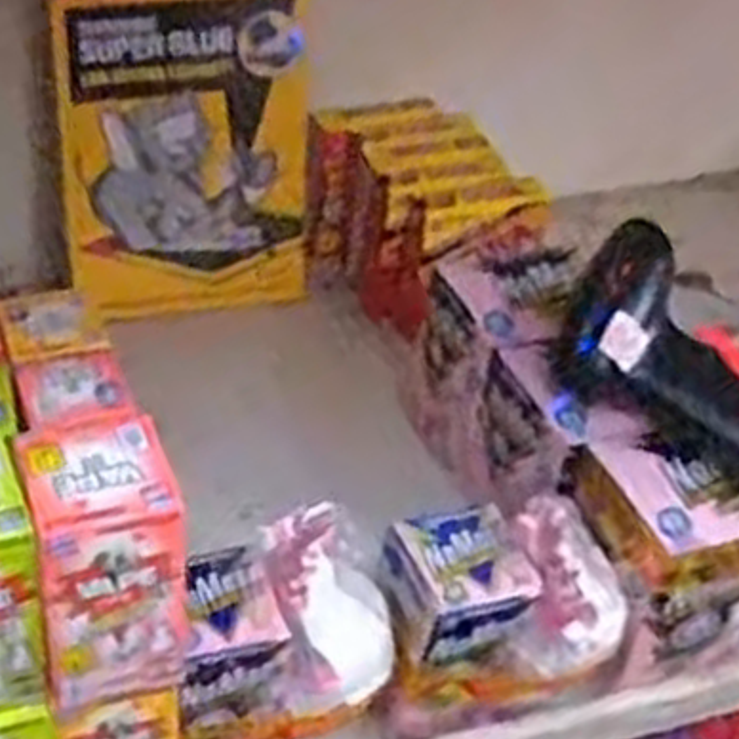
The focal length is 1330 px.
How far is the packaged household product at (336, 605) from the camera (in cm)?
56.4
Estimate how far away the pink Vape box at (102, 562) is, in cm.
49.0
